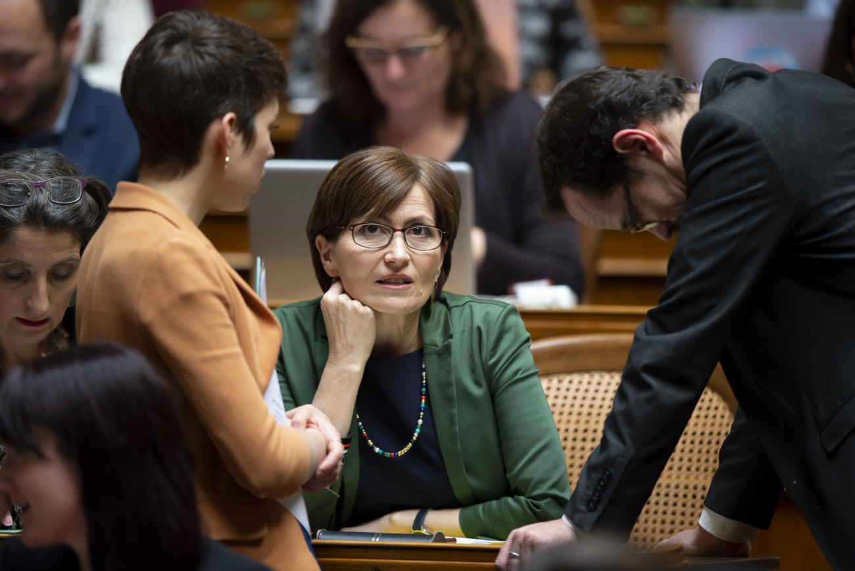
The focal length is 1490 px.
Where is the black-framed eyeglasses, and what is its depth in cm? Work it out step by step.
Pixel: (387, 232)
Edges: (335, 227), (442, 238)
Span in pixels = √((442 - 335)² + (238 - 227)²) = 108 px
Actual span ≈ 13.4 cm
Depth = focal length · actual span / span in pixels = 1490 · 13.4 / 108 = 184.9 cm
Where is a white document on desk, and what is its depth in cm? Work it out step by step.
Pixel: (279, 411)
Edges: (256, 259), (307, 531)
Span in pixels = √((307 - 256)² + (531 - 259)²) = 277 px
Actual span ≈ 30.4 cm
Depth = focal length · actual span / span in pixels = 1490 · 30.4 / 277 = 163.5 cm
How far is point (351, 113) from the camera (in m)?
2.866
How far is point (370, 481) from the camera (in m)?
1.864
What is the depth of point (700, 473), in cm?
206.6
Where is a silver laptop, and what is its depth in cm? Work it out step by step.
Pixel: (293, 217)
Edges: (248, 222), (469, 237)
Span in pixels = √((469 - 248)² + (237 - 222)²) = 222 px
Actual span ≈ 32.6 cm
Depth = focal length · actual span / span in pixels = 1490 · 32.6 / 222 = 218.8 cm
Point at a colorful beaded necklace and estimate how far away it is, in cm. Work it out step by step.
Pixel: (415, 431)
Edges: (378, 453), (424, 357)
Span in pixels = √((424 - 378)² + (453 - 357)²) = 106 px
Actual span ≈ 13.2 cm
Depth = focal length · actual span / span in pixels = 1490 · 13.2 / 106 = 185.5 cm
